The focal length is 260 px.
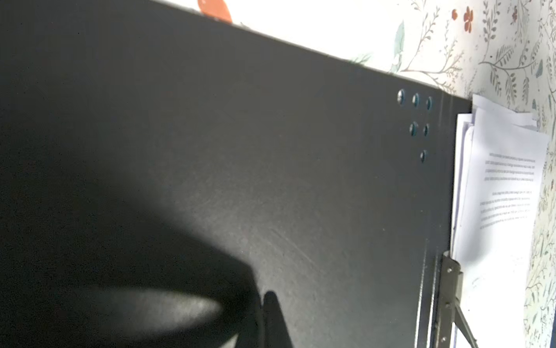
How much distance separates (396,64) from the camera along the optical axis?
14.1 centimetres

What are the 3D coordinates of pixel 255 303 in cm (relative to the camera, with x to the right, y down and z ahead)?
(-0.8, 4.0, 8.9)

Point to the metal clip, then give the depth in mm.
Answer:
(449, 288), 199 mm

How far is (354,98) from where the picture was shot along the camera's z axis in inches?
4.74

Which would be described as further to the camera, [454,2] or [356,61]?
[454,2]

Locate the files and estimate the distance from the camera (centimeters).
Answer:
[502,174], 26.3 centimeters

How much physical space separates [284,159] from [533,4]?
35.1 cm

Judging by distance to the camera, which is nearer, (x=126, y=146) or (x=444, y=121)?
(x=126, y=146)

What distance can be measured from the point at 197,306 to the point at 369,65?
120 millimetres

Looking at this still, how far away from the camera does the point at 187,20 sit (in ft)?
0.23

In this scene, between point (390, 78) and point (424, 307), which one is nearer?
point (390, 78)

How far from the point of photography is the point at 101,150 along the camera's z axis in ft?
0.21

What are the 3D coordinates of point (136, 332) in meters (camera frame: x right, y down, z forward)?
(-0.040, 0.042, 0.075)

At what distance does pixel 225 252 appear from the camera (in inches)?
3.51

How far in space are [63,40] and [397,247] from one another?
170 millimetres

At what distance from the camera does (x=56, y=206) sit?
0.194ft

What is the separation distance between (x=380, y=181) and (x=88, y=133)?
0.13 metres

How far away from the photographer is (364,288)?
14.3 centimetres

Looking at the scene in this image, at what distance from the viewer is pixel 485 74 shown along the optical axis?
219 mm
